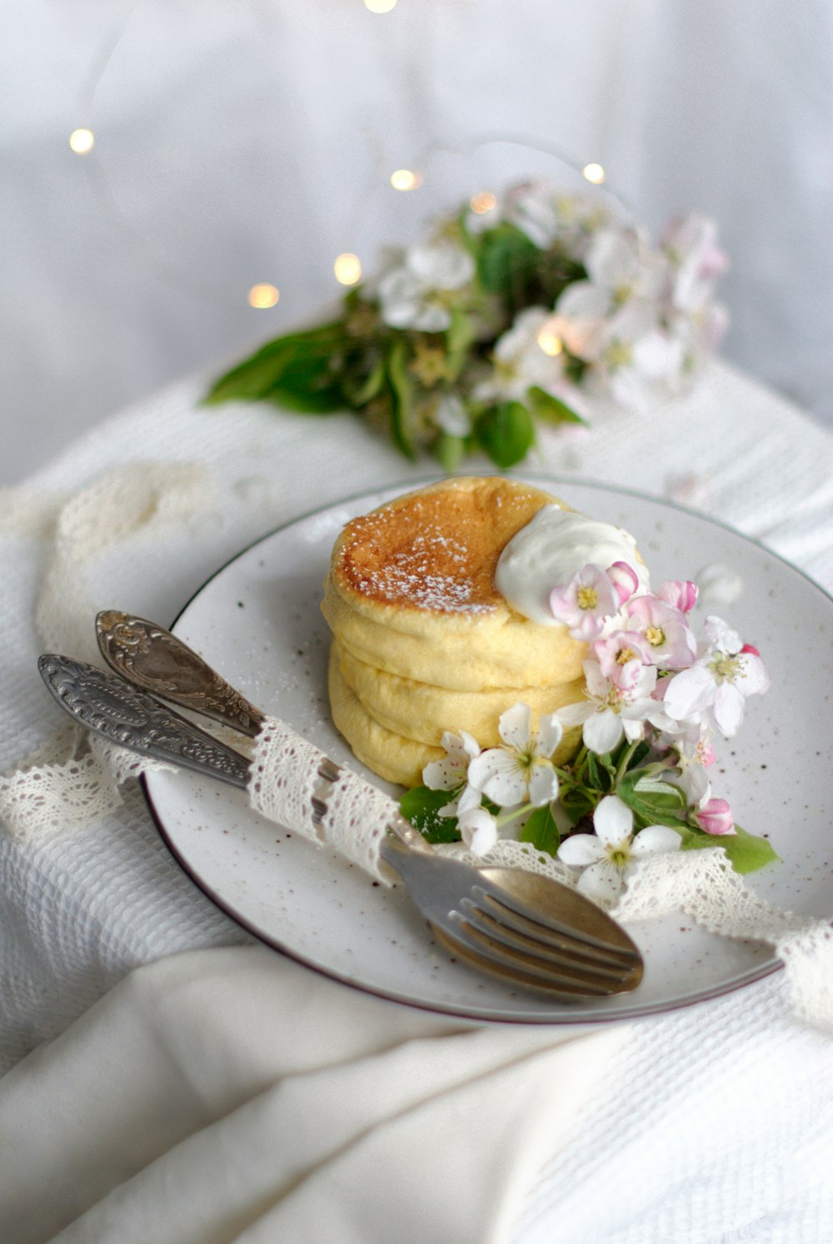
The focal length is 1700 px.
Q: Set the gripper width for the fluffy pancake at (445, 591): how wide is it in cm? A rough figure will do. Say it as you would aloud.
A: eight centimetres
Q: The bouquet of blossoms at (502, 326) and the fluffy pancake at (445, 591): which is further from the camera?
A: the bouquet of blossoms
